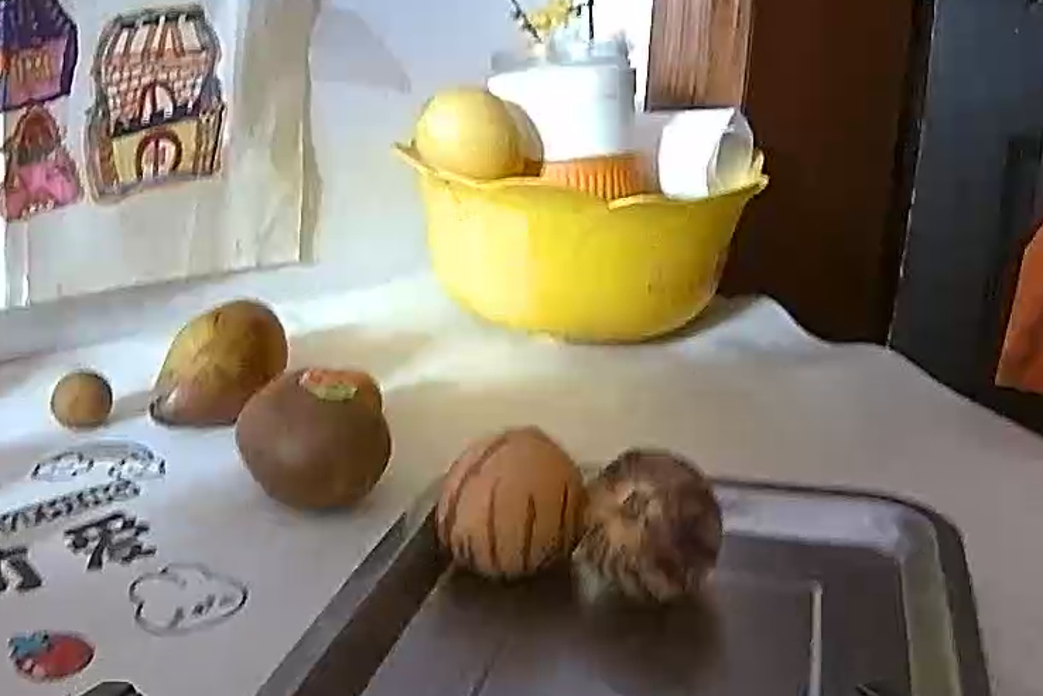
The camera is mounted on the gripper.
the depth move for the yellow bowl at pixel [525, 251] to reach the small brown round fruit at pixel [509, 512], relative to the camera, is closer
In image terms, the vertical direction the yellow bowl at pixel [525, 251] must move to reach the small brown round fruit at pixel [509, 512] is down.
